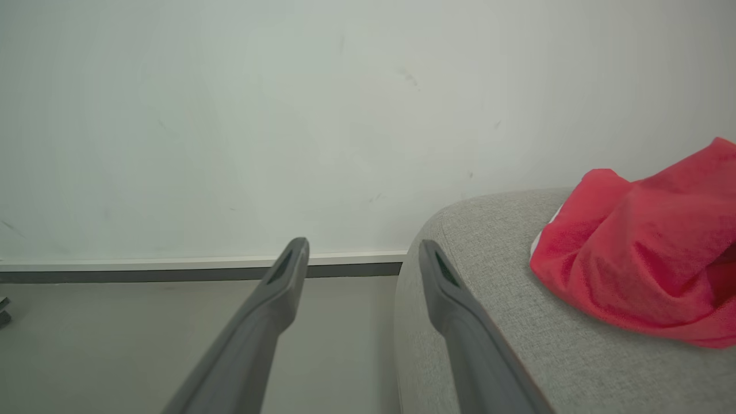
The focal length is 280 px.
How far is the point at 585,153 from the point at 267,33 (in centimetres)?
57.7

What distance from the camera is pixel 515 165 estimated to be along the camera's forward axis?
20.29 inches

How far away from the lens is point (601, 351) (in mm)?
143

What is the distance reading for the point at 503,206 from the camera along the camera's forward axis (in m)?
0.27

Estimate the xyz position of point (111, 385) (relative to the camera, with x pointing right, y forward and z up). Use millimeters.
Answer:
(-409, 427, -287)

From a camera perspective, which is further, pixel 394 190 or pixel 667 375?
pixel 394 190

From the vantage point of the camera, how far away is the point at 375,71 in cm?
41.5

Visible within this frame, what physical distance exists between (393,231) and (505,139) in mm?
271

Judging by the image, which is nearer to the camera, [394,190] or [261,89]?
[261,89]

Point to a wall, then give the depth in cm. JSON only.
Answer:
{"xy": [288, 115], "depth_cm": 44.4}

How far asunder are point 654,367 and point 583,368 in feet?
0.11

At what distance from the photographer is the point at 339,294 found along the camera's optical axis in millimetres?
574

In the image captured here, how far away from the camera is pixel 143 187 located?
49.7 centimetres

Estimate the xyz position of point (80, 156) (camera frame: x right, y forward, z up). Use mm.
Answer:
(-490, 458, 88)

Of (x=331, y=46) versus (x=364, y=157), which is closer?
(x=331, y=46)

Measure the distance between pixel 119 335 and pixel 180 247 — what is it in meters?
0.19

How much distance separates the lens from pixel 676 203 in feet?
0.46

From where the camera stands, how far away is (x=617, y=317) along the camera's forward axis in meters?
0.14
